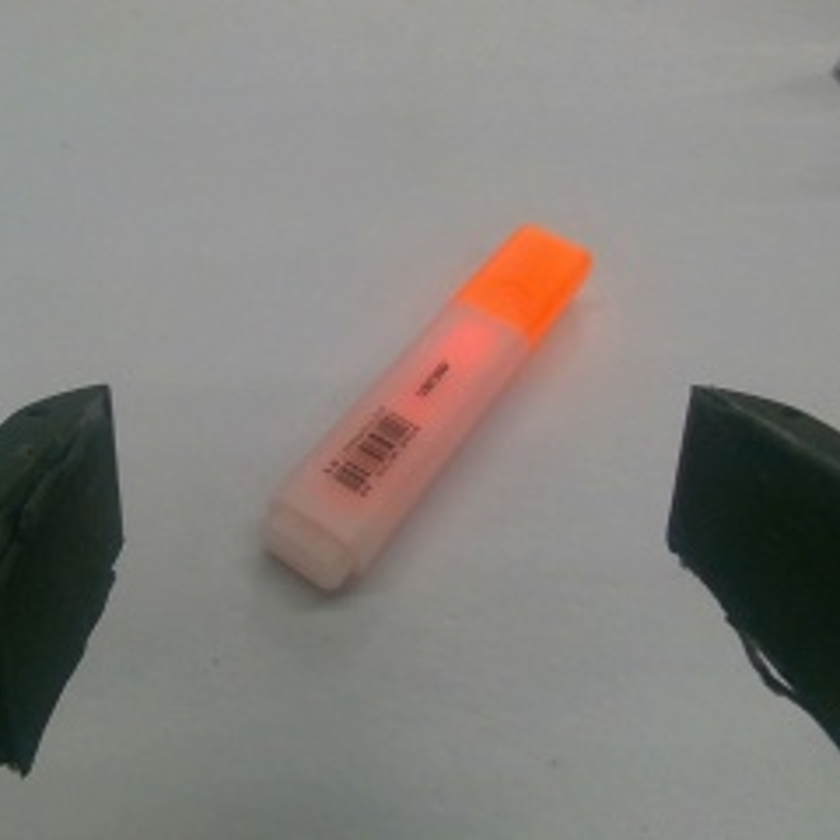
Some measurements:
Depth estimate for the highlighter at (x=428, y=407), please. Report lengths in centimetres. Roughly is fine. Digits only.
17
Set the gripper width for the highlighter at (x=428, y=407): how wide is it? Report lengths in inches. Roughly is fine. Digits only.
1
